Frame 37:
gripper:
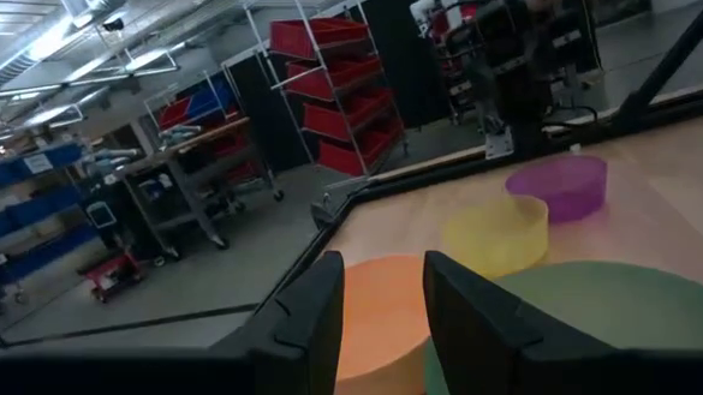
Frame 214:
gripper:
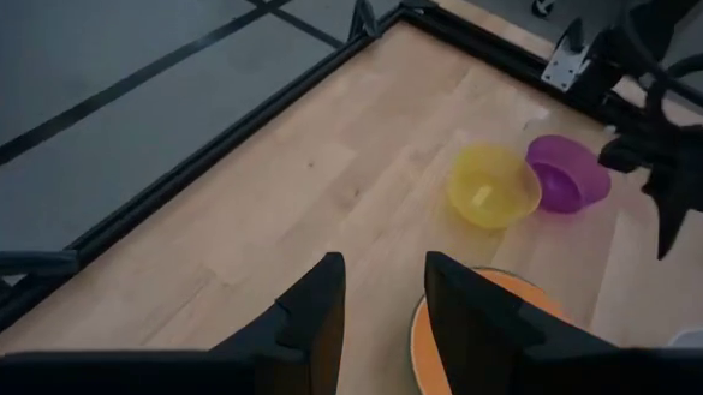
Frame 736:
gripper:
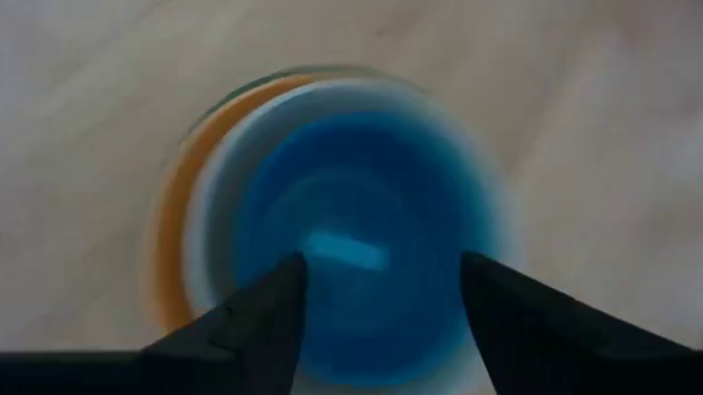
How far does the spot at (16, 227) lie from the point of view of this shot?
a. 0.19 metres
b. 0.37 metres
a.
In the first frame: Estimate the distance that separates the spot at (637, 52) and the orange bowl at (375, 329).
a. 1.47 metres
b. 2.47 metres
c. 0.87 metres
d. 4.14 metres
d.
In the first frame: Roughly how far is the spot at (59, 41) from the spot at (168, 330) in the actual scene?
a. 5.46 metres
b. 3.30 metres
b.
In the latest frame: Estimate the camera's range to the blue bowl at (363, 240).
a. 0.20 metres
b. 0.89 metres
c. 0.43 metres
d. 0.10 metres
a.
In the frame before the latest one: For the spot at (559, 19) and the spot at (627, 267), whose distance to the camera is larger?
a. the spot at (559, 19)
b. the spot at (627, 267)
a.
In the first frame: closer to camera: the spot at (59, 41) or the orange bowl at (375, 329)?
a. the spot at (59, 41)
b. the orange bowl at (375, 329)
b.
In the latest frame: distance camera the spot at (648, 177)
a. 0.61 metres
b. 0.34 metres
b.
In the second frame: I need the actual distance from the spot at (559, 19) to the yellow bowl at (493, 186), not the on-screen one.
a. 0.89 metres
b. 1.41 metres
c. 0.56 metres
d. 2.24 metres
d.
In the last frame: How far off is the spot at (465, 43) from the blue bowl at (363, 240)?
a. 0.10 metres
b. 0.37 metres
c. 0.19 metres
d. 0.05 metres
c.
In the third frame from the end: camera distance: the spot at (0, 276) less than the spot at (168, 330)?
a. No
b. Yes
a.
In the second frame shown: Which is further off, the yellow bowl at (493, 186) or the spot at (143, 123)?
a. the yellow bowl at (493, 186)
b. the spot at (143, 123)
b.
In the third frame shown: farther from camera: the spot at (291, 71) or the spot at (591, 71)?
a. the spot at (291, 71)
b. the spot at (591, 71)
b.
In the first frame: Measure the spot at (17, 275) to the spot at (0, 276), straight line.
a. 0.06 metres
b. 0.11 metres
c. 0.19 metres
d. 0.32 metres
b.
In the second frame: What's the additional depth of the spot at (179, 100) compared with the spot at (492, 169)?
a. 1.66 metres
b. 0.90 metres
b.
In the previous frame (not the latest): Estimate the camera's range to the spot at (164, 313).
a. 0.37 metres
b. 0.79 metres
a.
